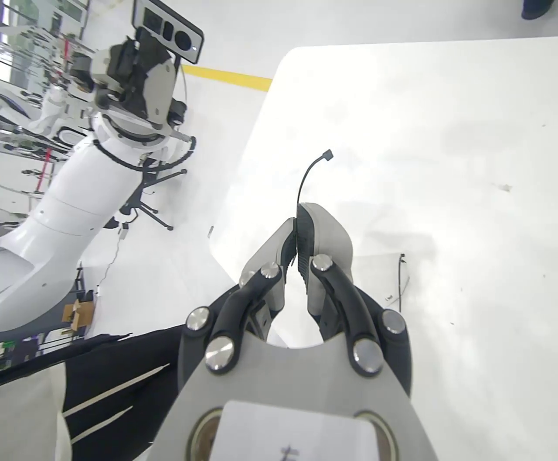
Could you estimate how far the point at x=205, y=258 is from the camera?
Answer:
That's 1732 mm.
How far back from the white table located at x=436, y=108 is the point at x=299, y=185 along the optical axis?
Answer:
The point at x=299, y=185 sits 126 mm further back.
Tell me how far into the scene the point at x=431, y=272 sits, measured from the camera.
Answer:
272 mm, roughly.
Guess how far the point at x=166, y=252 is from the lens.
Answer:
2119 mm.
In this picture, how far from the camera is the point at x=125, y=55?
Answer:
It's roughly 139 mm from the lens.
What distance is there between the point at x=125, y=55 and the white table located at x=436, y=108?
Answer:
Around 370 mm, point to point.
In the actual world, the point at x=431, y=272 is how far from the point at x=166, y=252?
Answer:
I get 2467 mm.
